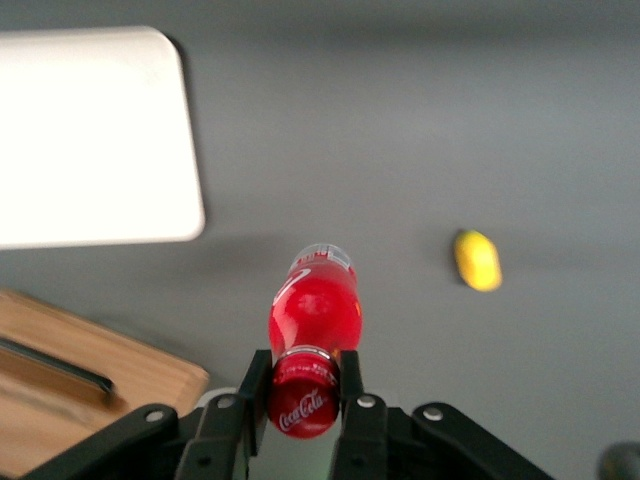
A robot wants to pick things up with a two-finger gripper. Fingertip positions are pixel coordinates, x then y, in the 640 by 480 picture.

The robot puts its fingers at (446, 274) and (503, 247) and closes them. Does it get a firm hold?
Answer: Yes

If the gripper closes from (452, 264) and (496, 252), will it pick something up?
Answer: Yes

